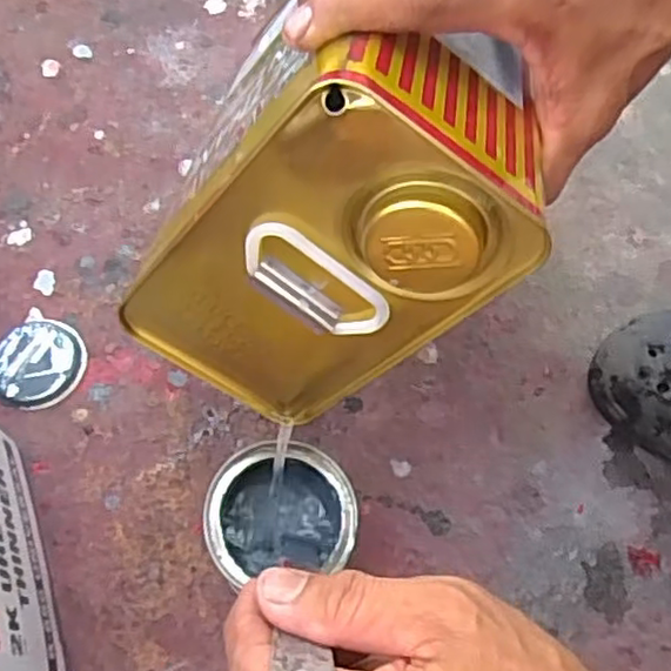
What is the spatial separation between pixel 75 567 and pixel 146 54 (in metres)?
0.411

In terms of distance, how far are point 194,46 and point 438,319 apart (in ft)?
1.440

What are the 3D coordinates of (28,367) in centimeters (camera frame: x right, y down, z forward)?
(-20.5, 2.0, 50.5)

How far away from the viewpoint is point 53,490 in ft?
1.583

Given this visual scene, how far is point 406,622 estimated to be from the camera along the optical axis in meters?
0.255

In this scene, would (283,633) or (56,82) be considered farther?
(56,82)

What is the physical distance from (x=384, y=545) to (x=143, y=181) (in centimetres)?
31.7

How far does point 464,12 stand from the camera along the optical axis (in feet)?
0.847

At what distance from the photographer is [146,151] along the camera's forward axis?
0.590 metres

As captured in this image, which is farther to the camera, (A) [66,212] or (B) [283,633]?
(A) [66,212]

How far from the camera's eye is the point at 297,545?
405 millimetres

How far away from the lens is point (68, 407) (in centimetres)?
50.4

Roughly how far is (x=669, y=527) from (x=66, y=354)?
0.398 meters

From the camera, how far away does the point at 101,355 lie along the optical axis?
0.520 m

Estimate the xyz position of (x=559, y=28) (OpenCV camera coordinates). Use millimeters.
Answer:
(81, -112, 273)

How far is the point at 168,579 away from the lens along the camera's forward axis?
46.5cm

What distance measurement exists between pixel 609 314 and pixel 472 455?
14.4 centimetres

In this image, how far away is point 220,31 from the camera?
638mm

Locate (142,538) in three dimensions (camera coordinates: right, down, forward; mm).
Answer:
(-118, 121, 473)

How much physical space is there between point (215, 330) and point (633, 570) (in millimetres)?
311
